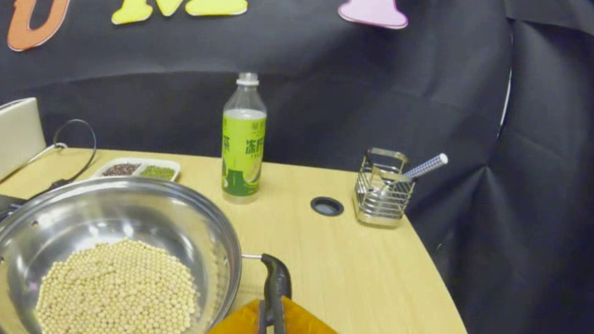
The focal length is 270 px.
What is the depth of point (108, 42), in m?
0.505
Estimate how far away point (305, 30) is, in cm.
51.0
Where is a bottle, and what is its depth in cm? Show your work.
Position in the image: (243, 109)
Edge pixels: (222, 135), (263, 138)
Apparent span = √((263 - 222)² + (138 - 135)²) = 41 px
Real span ≈ 5.8 cm
Depth = focal length · real span / apparent span = 270 · 5.8 / 41 = 38.2 cm
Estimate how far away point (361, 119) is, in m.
0.615
